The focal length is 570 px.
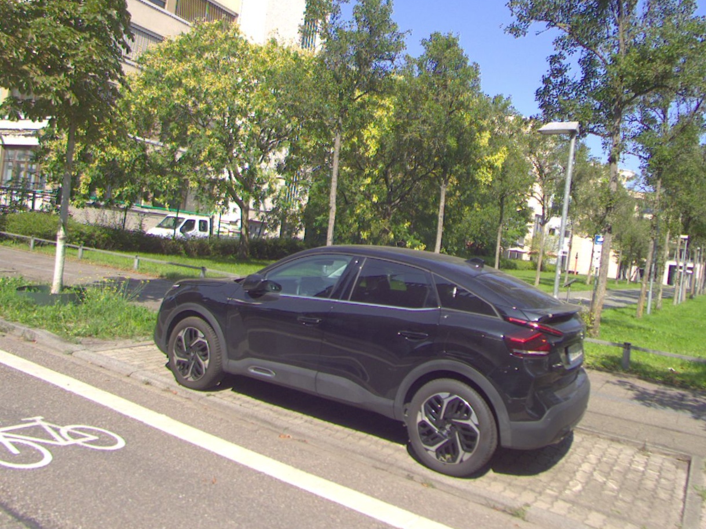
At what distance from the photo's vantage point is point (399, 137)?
19143mm

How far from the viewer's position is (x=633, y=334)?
39.4 ft

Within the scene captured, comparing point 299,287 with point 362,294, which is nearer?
point 362,294

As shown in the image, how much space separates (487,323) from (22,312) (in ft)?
21.1

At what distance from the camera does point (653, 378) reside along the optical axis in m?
7.81

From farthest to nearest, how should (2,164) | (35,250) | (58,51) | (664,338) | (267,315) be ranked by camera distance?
1. (2,164)
2. (35,250)
3. (664,338)
4. (58,51)
5. (267,315)

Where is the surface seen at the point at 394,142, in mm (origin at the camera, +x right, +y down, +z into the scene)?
(1454, -3998, 19287)

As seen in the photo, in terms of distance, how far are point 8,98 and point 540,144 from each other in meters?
25.1

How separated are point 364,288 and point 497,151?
16.3m

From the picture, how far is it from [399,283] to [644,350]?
6962mm

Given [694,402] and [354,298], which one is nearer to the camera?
[354,298]

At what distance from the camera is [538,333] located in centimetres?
404

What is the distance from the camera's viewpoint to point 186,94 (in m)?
16.8

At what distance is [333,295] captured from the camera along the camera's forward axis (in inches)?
188

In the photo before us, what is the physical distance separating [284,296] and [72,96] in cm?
466

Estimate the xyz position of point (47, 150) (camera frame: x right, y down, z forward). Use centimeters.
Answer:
(-1015, -369, 1956)

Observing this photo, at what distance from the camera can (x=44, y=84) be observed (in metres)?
7.42

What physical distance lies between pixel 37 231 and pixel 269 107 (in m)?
7.76

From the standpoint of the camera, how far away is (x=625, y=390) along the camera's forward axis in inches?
280

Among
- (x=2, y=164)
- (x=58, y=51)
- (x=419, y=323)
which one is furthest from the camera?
(x=2, y=164)

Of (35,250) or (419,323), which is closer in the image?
(419,323)

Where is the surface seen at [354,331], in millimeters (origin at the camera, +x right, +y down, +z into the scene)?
(21, 509, 4520)

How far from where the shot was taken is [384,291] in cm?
466
